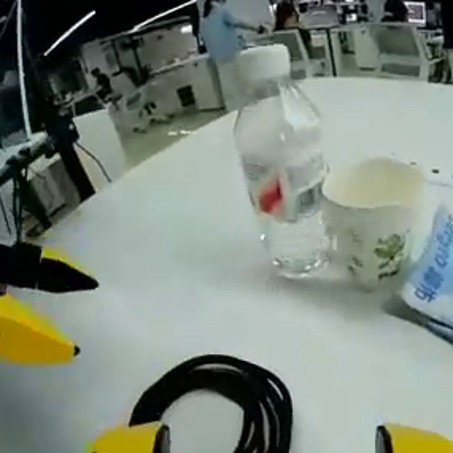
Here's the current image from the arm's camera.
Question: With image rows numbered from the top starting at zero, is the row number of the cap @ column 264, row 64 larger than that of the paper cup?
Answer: no

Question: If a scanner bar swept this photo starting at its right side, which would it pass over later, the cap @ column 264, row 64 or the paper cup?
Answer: the cap

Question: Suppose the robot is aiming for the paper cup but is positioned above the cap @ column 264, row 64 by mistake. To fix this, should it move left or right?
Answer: right

